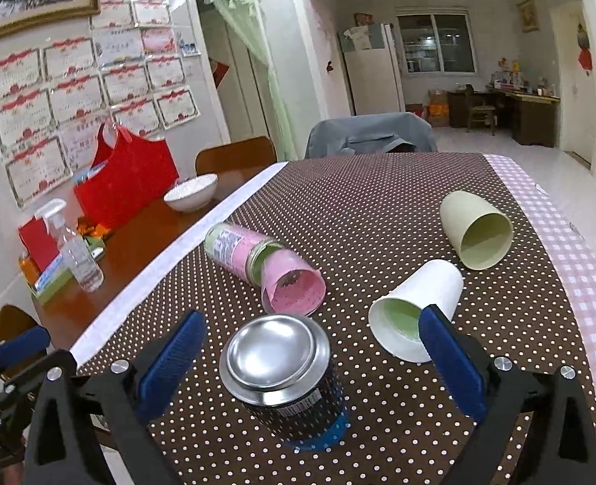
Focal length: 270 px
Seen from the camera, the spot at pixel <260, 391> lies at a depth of 11.7cm.
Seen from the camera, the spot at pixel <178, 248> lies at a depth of 50.4cm.
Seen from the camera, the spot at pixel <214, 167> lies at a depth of 115.2cm.
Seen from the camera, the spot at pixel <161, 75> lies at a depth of 106.6cm.
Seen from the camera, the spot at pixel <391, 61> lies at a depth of 289.1cm.
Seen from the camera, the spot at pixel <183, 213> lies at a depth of 69.2cm.
